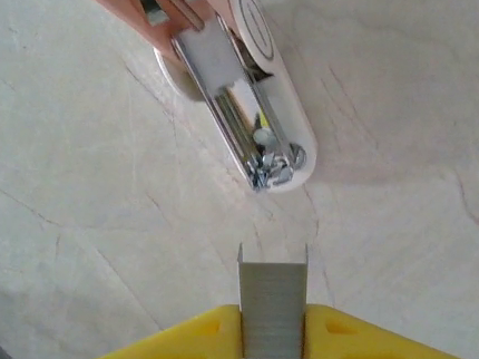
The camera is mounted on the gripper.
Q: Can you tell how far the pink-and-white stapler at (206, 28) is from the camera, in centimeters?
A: About 11.9 centimetres.
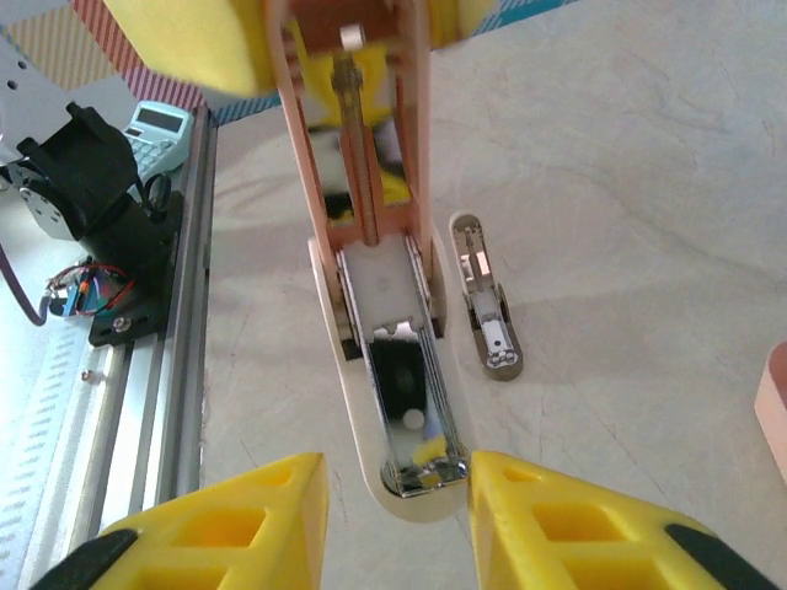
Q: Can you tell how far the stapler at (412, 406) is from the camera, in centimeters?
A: About 10.5 centimetres.
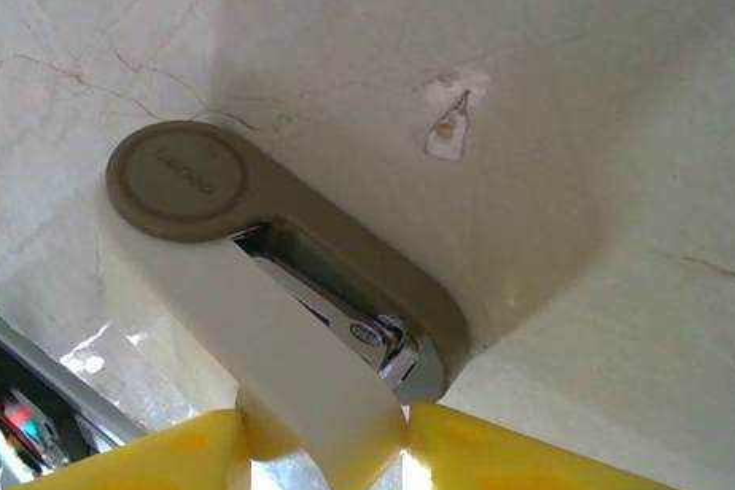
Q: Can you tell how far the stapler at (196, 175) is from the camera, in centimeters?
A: About 10.3 centimetres.
